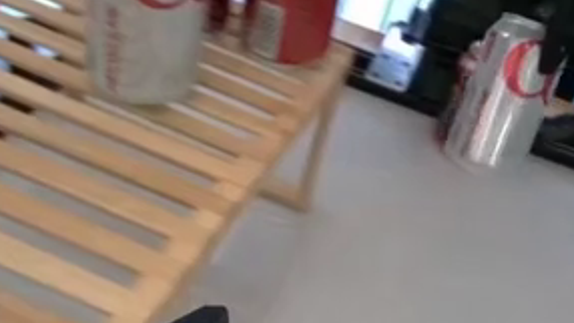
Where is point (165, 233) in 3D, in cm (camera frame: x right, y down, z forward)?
(-5.9, 3.7, 33.2)

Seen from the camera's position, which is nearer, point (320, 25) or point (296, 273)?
point (320, 25)

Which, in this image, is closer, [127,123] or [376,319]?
[127,123]

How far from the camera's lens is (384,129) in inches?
29.69

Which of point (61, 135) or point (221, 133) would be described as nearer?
point (61, 135)

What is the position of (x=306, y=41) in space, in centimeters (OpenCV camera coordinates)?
(1.5, -8.3, 46.5)

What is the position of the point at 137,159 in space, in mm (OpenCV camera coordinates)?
(-84, 0, 390)

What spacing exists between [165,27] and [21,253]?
146mm

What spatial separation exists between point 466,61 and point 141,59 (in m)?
0.42

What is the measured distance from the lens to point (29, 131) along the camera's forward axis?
366 mm

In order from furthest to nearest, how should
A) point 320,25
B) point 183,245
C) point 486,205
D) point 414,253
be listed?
point 486,205 → point 414,253 → point 320,25 → point 183,245

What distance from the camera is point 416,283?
57.3 cm

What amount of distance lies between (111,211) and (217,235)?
0.05m

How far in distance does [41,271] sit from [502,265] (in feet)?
1.48

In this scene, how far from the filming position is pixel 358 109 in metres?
0.77

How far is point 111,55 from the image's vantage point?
38.1cm

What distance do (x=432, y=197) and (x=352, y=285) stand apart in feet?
0.55

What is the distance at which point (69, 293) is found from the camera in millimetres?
292

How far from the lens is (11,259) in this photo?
302mm

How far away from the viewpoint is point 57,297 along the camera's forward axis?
29.9 cm

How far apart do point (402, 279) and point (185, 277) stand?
30.1 cm

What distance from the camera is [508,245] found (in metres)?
0.64

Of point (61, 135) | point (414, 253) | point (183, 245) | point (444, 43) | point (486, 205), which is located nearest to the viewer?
point (183, 245)
